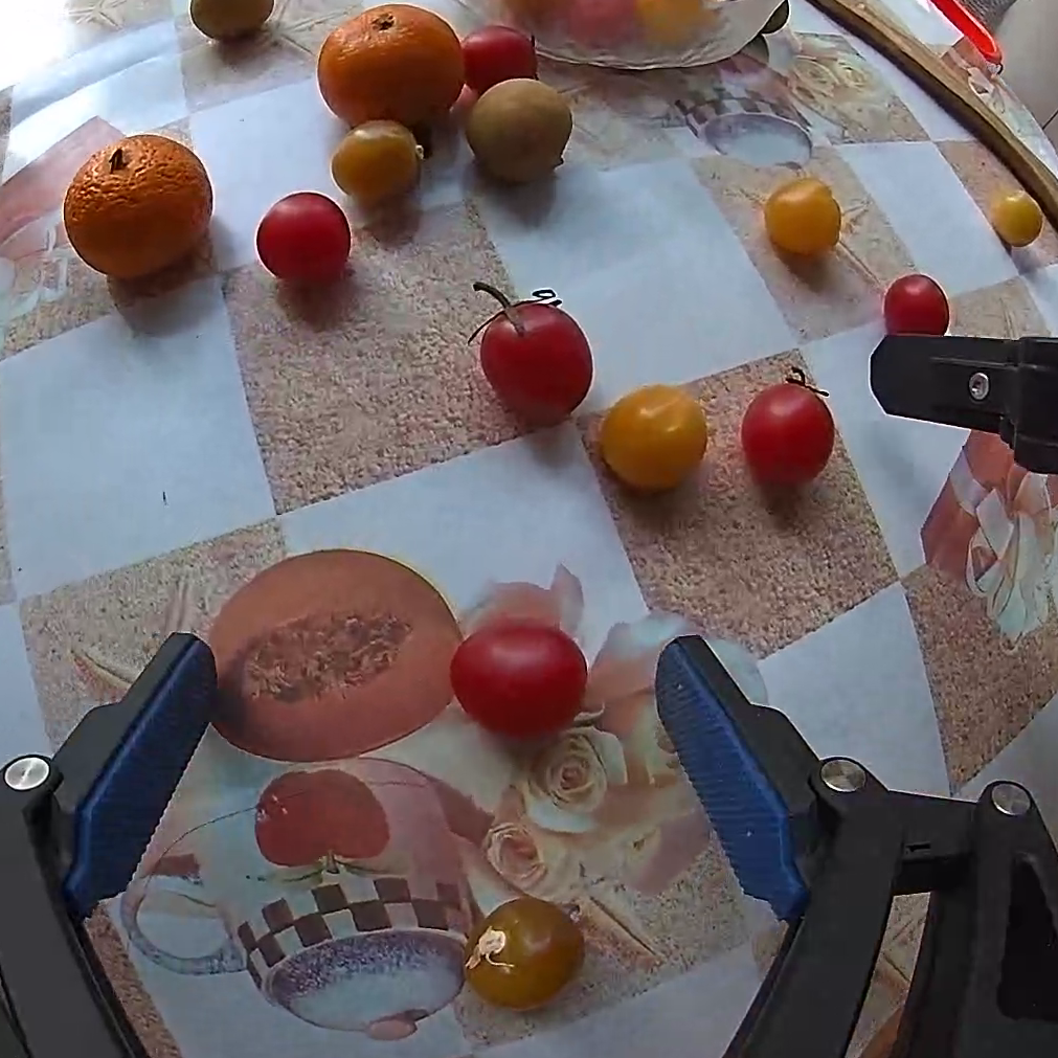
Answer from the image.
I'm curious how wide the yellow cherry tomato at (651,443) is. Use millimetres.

22 millimeters

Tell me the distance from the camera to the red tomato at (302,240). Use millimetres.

131 millimeters

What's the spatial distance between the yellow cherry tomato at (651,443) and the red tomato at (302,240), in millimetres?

84 millimeters

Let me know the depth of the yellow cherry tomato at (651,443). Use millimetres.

120 millimeters

